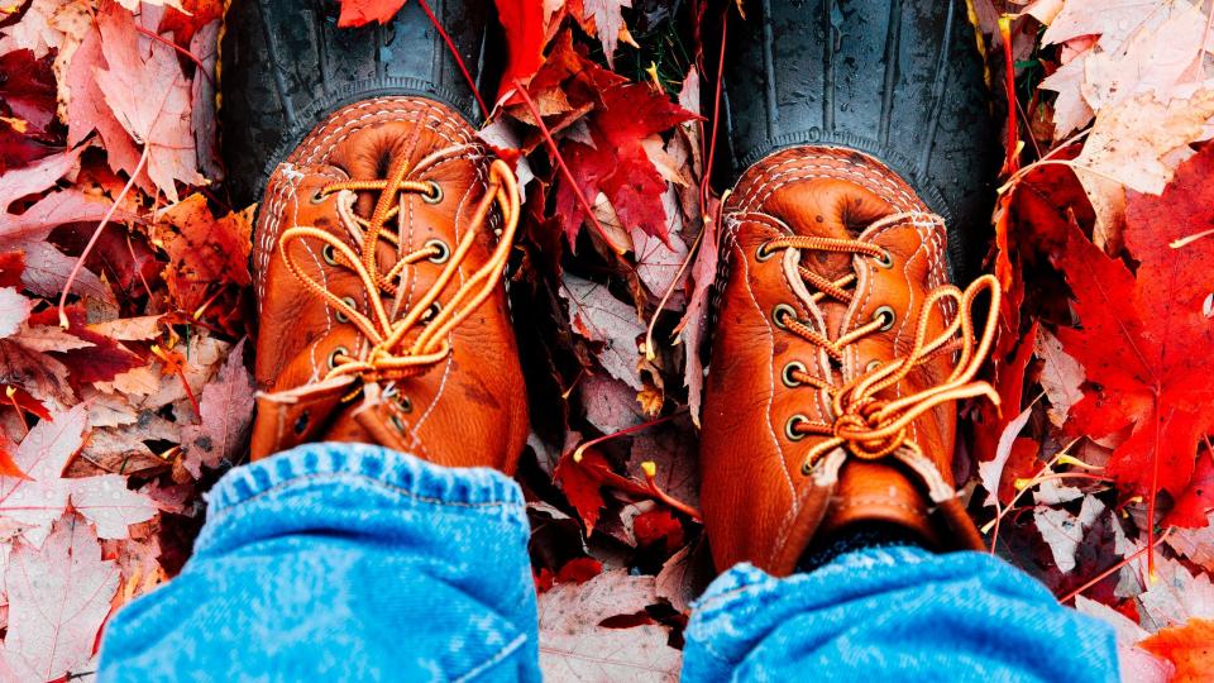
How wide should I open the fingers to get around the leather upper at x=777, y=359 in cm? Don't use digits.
nine centimetres

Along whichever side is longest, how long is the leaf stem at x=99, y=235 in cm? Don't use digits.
nine centimetres

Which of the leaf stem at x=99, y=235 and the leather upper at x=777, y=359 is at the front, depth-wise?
the leather upper

